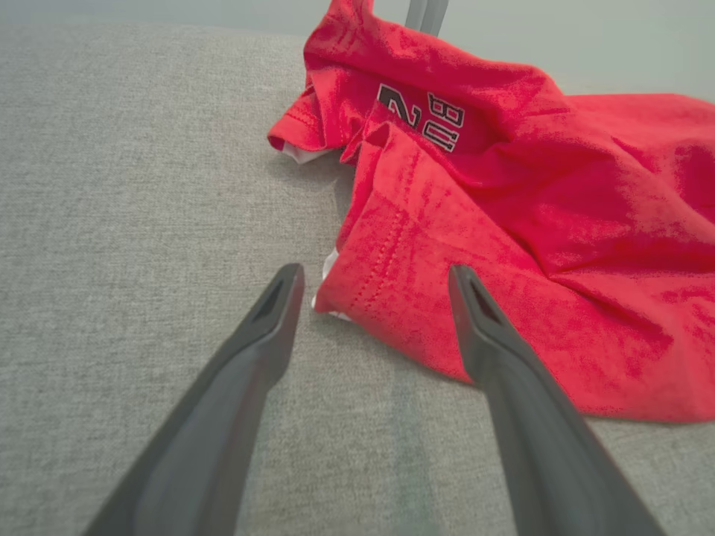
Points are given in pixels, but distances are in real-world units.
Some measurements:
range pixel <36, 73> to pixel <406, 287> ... 241 mm
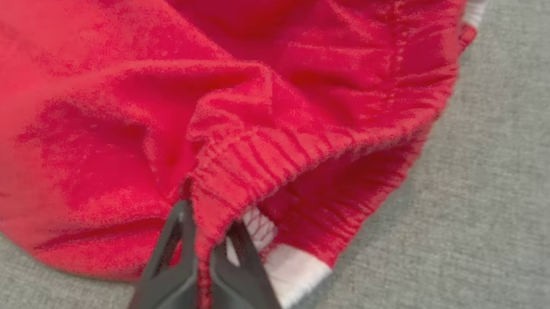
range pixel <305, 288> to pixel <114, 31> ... 94 mm
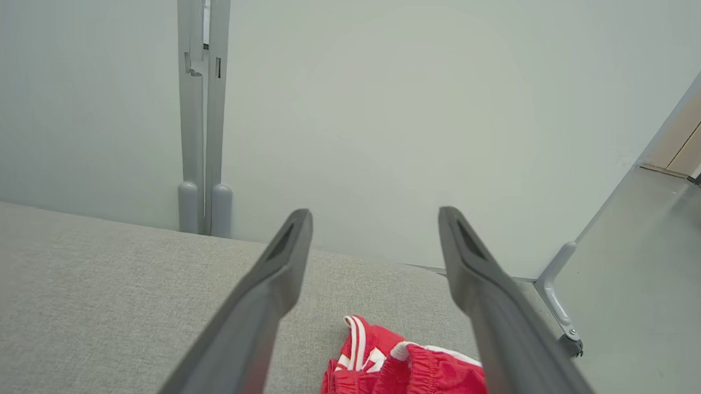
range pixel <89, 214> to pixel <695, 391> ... 1656 mm
